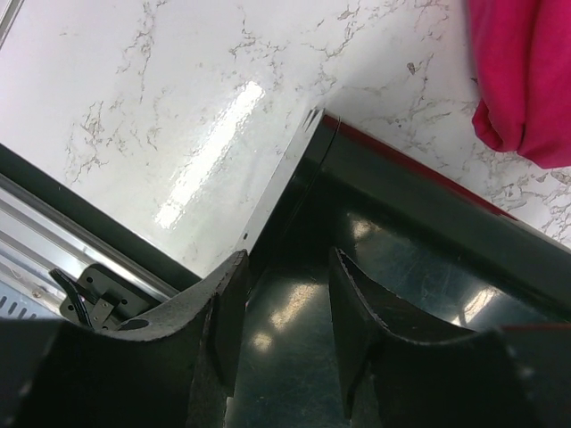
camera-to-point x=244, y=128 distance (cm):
31.7
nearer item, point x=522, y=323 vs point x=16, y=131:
point x=522, y=323
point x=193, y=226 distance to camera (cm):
34.3
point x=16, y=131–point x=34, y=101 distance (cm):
3.4
